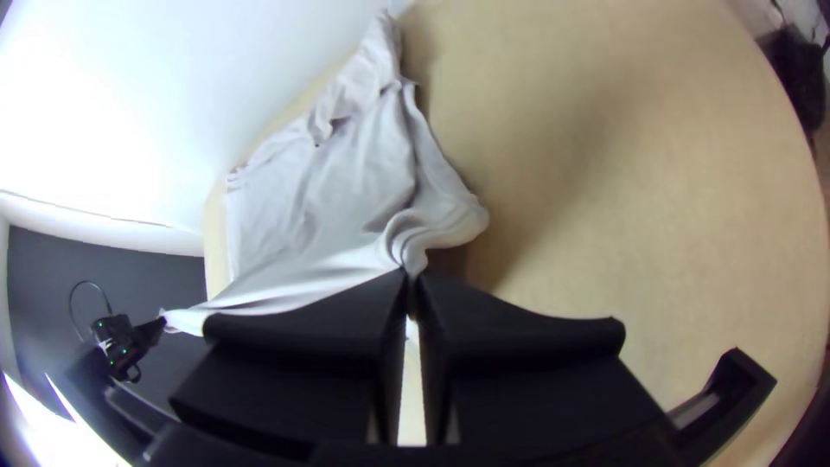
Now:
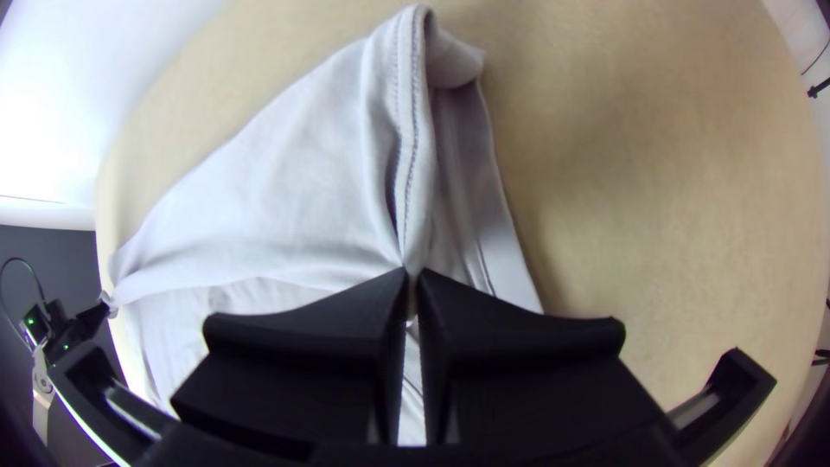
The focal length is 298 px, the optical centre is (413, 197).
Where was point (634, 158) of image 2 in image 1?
[577, 111]
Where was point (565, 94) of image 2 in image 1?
[534, 87]
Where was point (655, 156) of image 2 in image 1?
[591, 107]
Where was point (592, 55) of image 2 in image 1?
[548, 62]
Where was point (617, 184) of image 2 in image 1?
[569, 127]
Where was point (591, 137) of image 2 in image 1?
[550, 106]
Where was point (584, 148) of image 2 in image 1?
[547, 112]
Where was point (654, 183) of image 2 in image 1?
[593, 122]
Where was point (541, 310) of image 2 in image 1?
[536, 201]
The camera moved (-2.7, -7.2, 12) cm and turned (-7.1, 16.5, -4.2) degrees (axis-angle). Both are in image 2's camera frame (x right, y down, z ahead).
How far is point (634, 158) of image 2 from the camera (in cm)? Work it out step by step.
In image 1: (577, 111)
Lens distortion: too large to triangulate
Depth by eye ~ 10.9 cm
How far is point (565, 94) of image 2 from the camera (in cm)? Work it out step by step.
In image 1: (534, 87)
Lens distortion: too large to triangulate
Depth by eye ~ 12.2 cm
